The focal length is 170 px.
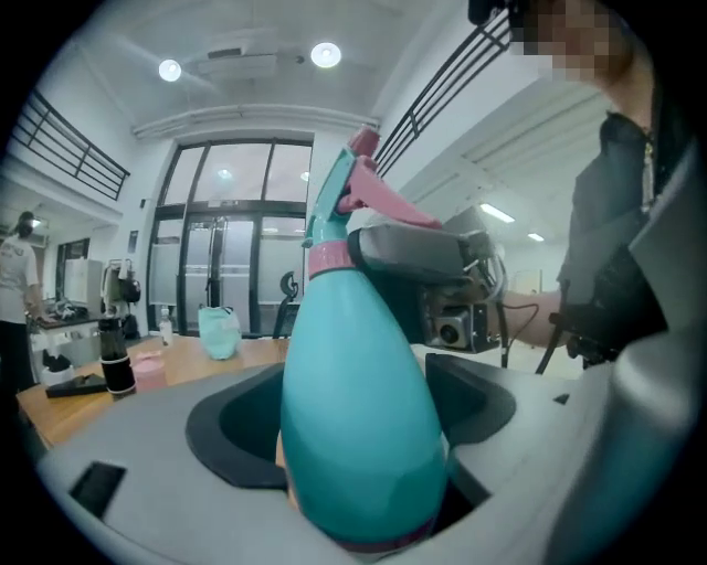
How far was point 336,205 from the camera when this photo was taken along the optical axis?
0.104 metres

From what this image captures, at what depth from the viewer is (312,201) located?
2.482m

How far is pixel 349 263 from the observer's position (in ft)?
0.283

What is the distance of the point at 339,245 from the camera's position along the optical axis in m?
0.091

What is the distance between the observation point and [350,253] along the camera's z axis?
0.087 metres

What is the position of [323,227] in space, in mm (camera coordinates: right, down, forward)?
(-21, -33, 103)

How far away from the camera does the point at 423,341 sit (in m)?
0.123

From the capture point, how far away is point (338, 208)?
4.12 inches

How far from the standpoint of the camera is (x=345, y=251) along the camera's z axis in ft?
0.294

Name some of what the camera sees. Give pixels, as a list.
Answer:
- teal spray bottle (354, 419)
